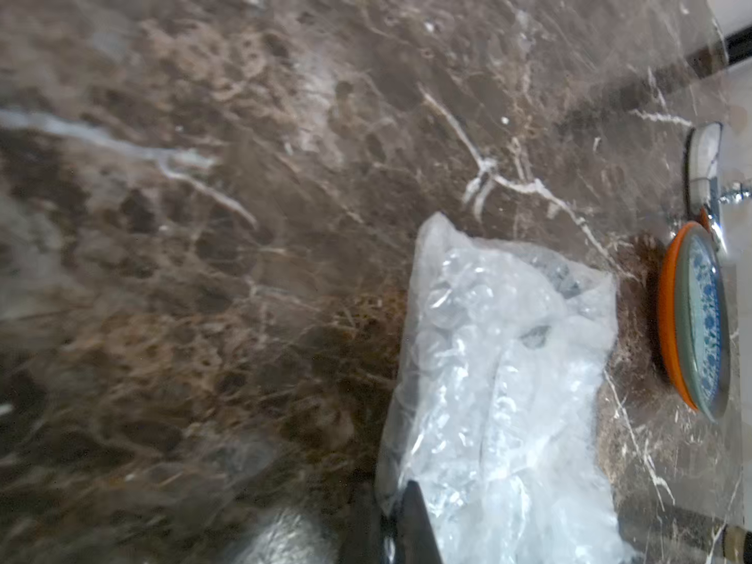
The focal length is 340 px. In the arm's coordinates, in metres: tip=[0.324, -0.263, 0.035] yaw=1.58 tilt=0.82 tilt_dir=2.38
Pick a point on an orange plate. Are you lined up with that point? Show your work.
Orange plate: at (666, 313)
Where the gripper would land if lowered straight down: (343, 475)
Offset right in the picture ≈ 0.263 m
Offset up in the picture ≈ 0.057 m
Picture right, in the arm's axes = (cos(yaw), sin(yaw)) = (cos(1.58), sin(1.58)) = (-0.009, 1.000)
Picture up, in the arm's axes = (-sin(yaw), cos(yaw)) = (-1.000, -0.009)
Move = offset right · picture right + offset up · picture up = 0.263 · (-0.009, 1.000) + 0.057 · (-1.000, -0.009) = (-0.059, 0.262) m
Target = tip + move = (0.324, -0.263) + (-0.059, 0.262) = (0.265, -0.001) m
Length of the move = √((-0.059)² + 0.262²) = 0.269 m
Lined up (within 0.02 m)? 0.269 ≥ 0.02, so no
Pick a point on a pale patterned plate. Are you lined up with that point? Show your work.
Pale patterned plate: at (704, 324)
Where the gripper would land if lowered straight down: (343, 475)
Offset right in the picture ≈ 0.386 m
Offset up in the picture ≈ 0.050 m
Picture right, in the arm's axes = (cos(yaw), sin(yaw)) = (cos(1.58), sin(1.58)) = (-0.009, 1.000)
Picture up, in the arm's axes = (-sin(yaw), cos(yaw)) = (-1.000, -0.009)
Move = offset right · picture right + offset up · picture up = 0.386 · (-0.009, 1.000) + 0.050 · (-1.000, -0.009) = (-0.053, 0.386) m
Target = tip + move = (0.324, -0.263) + (-0.053, 0.386) = (0.271, 0.123) m
Length of the move = √((-0.053)² + 0.386²) = 0.390 m
Lined up (within 0.02 m)? 0.390 ≥ 0.02, so no
